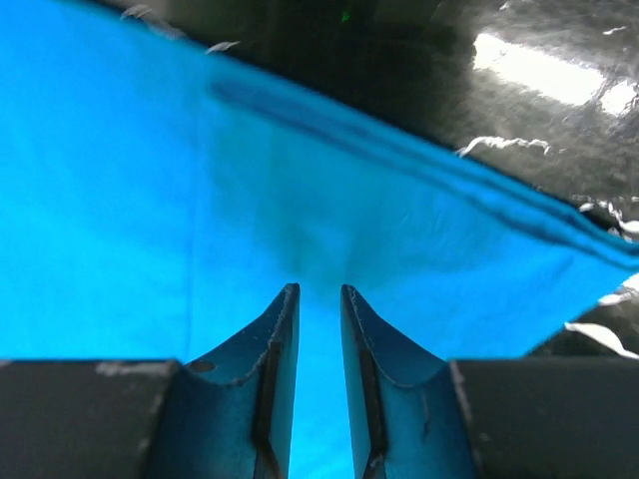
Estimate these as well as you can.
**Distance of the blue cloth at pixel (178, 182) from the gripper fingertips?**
The gap is 7.0 cm.

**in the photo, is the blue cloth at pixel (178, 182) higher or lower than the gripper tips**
In the photo, the blue cloth at pixel (178, 182) appears higher than the gripper tips.

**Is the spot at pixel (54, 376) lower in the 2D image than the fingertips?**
Yes.

